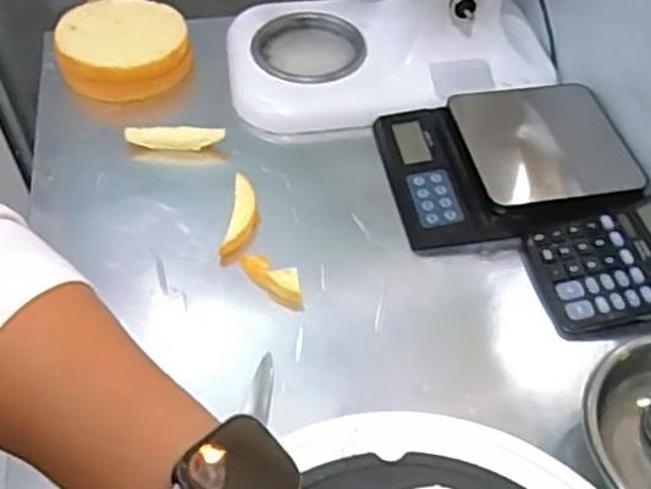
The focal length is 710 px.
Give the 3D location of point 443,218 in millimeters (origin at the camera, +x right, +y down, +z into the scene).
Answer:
(114, -25, 677)

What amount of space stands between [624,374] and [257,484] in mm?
388

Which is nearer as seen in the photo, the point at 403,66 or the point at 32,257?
the point at 32,257

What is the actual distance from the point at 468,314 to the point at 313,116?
285mm

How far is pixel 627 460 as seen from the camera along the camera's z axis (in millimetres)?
543

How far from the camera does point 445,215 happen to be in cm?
67.8

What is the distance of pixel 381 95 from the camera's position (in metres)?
0.77

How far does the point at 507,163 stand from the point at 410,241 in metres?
0.12

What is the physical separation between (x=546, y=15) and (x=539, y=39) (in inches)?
1.27

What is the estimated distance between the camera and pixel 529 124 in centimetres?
72.3

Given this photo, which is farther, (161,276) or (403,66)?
(403,66)

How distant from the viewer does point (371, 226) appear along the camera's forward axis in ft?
2.29

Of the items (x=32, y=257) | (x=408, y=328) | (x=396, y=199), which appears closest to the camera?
(x=32, y=257)

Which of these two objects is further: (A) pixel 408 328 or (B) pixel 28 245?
(A) pixel 408 328

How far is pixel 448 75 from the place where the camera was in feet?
2.61

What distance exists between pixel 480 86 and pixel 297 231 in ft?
0.91

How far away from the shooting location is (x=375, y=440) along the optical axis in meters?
0.40

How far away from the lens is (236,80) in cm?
81.2

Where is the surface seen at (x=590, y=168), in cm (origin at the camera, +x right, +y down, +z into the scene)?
(26.1, -7.5, 69.0)

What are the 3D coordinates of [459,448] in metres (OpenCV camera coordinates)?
(0.076, 0.115, 0.398)

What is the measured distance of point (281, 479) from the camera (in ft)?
0.91

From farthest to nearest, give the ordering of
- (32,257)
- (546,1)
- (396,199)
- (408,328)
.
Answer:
1. (546,1)
2. (396,199)
3. (408,328)
4. (32,257)

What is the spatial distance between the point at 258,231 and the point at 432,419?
0.34m
